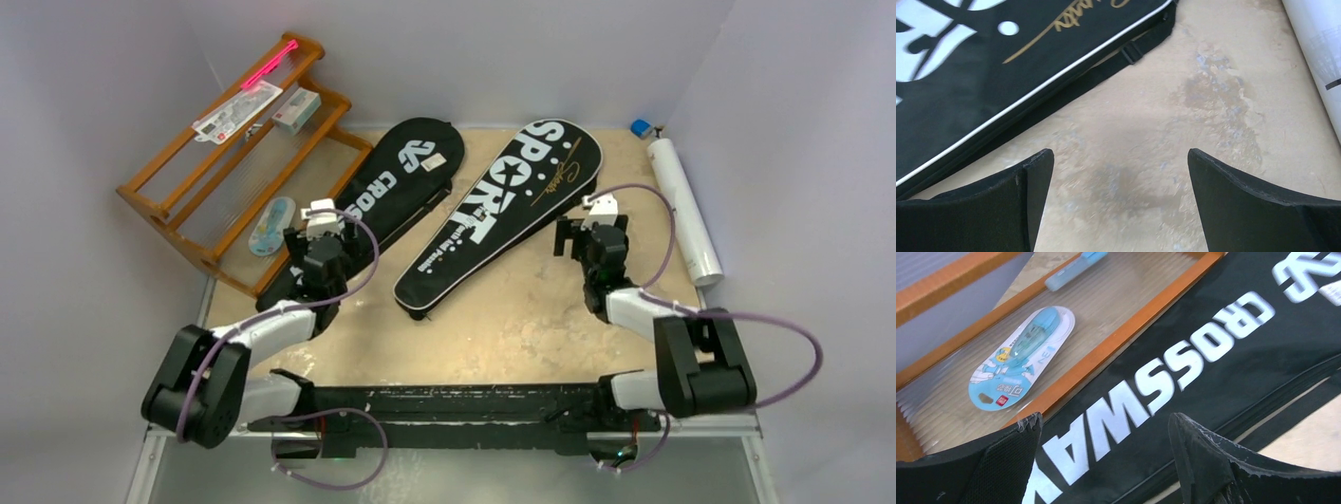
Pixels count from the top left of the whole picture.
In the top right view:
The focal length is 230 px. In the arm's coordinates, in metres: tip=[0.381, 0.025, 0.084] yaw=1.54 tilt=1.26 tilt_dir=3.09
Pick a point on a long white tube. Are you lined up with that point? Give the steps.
Long white tube: pixel (1321, 47)
Going straight down, the gripper lands at: (1115, 174)
Gap right in the picture ≈ 0.238 m
Gap up in the picture ≈ 0.144 m
Picture right, in the arm's axes = (cos(yaw), sin(yaw)) = (cos(1.54), sin(1.54)) = (0.031, 1.000)
Picture up, in the arm's axes = (-sin(yaw), cos(yaw)) = (-1.000, 0.031)
Move = gap right × picture right + gap up × picture up = 0.238 × (0.031, 1.000) + 0.144 × (-1.000, 0.031) = (-0.137, 0.242) m
Target = tip + move = (0.381, 0.025) + (-0.137, 0.242) = (0.244, 0.267) m
Length of the move = √((-0.137)² + 0.242²) = 0.278 m
Lined up (within 0.02 m)? 0.278 ≥ 0.02, so no
